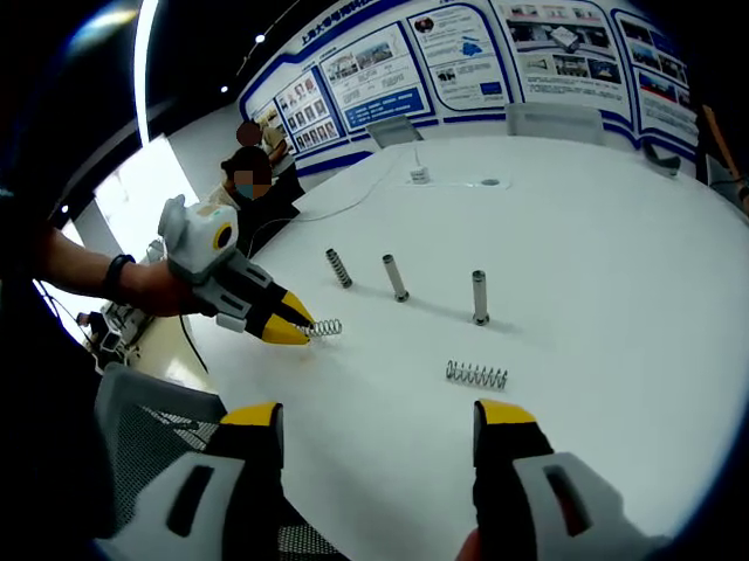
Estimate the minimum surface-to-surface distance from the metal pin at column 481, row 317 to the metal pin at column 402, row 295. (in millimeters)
81
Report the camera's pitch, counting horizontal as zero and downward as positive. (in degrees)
36
